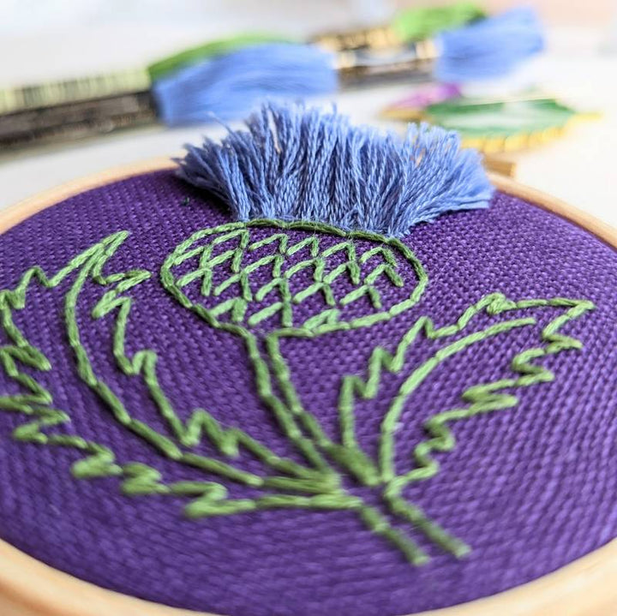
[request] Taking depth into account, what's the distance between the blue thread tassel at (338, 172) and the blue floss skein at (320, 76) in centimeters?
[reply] 9.1 centimeters
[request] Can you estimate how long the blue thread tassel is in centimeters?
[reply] 4.5 centimeters
